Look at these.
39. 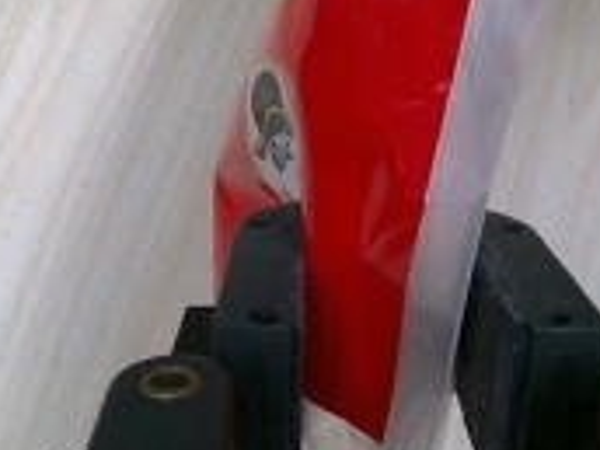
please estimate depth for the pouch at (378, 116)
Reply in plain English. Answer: Roughly 90 millimetres.
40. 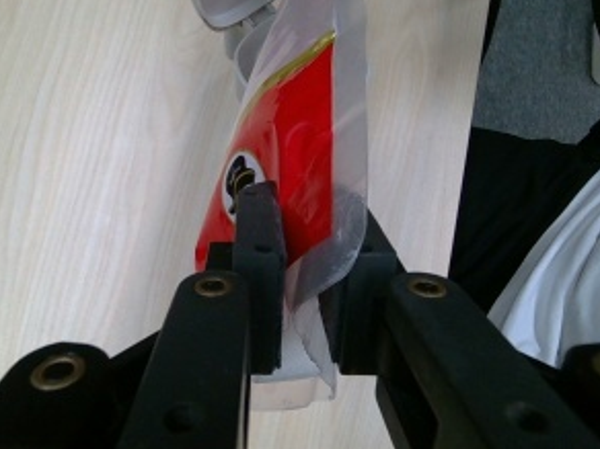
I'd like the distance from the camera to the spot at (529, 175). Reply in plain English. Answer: Roughly 458 millimetres from the viewpoint.
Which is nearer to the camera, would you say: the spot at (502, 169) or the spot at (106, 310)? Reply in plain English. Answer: Closer: the spot at (106, 310)
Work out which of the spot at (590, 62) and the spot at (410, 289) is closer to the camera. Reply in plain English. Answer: It's the spot at (410, 289).
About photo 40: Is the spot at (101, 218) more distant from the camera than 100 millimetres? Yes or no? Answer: yes
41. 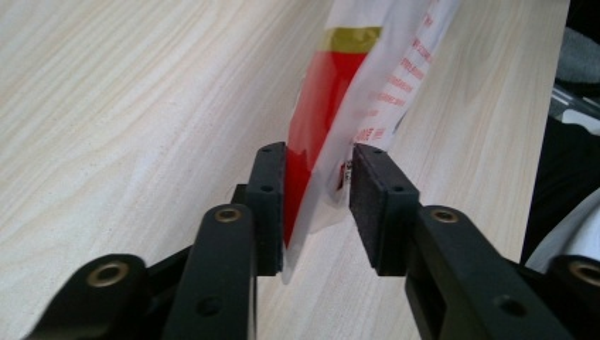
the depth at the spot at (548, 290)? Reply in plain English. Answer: Maybe 61 millimetres.
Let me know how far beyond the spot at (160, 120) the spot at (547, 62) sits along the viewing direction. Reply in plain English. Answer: Depth difference is 80 millimetres.
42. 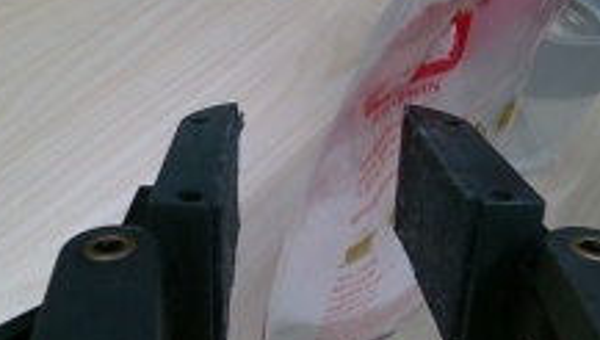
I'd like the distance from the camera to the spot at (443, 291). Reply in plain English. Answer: 92 millimetres.
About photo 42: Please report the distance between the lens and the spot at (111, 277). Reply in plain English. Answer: 68 millimetres from the camera.
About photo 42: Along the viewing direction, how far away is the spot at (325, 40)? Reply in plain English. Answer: The camera is 397 millimetres from the spot at (325, 40).
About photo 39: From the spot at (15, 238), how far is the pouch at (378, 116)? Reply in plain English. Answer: It's about 203 millimetres.
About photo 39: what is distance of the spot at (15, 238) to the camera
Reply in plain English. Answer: Looks like 262 millimetres.
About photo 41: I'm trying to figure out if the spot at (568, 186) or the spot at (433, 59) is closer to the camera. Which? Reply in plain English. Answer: The spot at (433, 59), I think.
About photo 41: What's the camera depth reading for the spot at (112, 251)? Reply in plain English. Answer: It's about 158 millimetres away.
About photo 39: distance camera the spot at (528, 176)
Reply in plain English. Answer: Looks like 281 millimetres.
